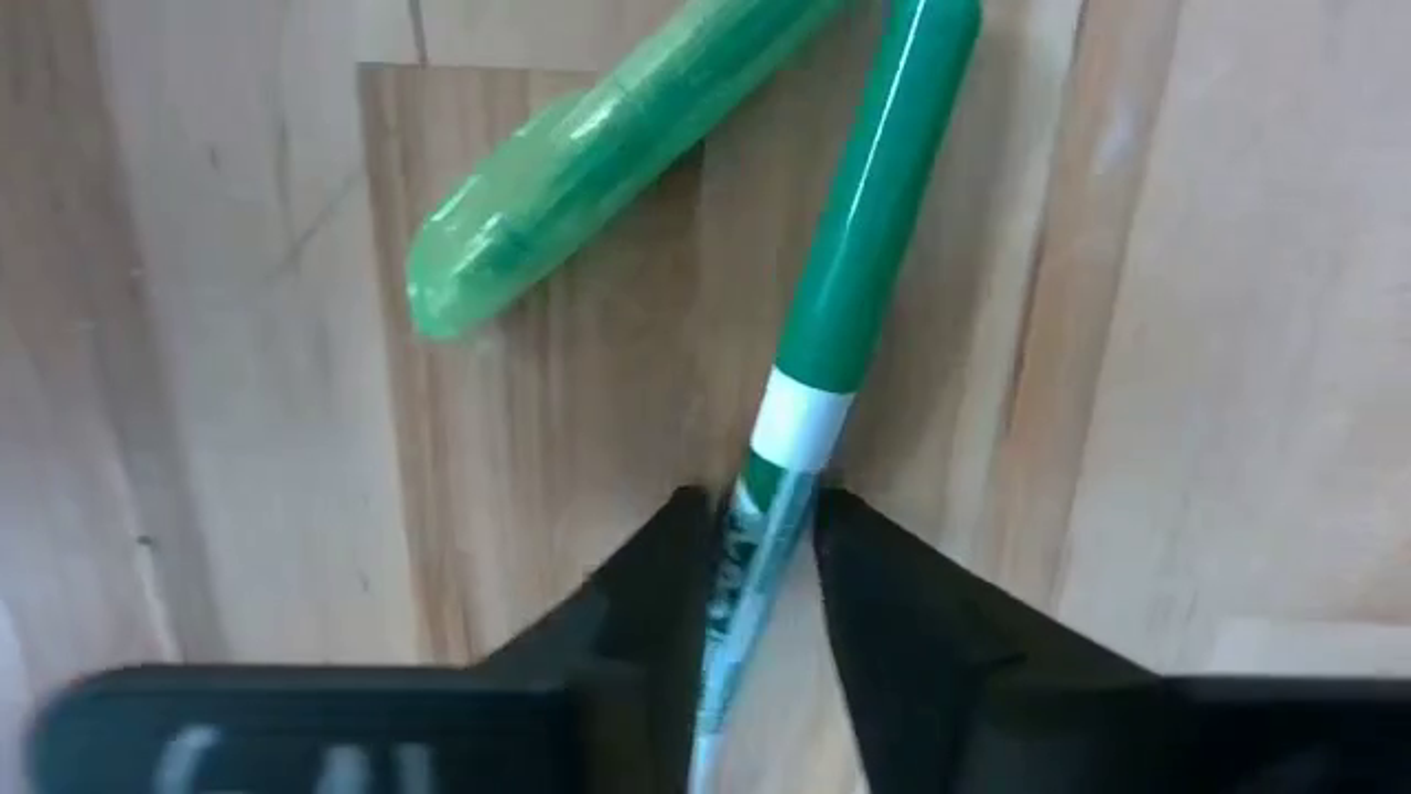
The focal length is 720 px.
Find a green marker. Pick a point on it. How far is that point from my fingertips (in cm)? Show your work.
Where the fingertips would meet: pixel (777, 528), depth: about 11.0 cm
Green marker: pixel (834, 318), depth: about 7.9 cm
Ahead = object depth - fingertip depth = 7.9 - 11.0 = -3.1 cm
Right of the fingertips: about 0.4 cm
Down from the fingertips: about -2.8 cm
Total distance = sqrt(ahead^2 + right^2 + down^2) = sqrt((-3.1)^2 + 0.4^2 + (-2.8)^2) = 4.2 cm
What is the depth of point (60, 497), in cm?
9.7
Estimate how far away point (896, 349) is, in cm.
8.8
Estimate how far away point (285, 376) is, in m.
0.09
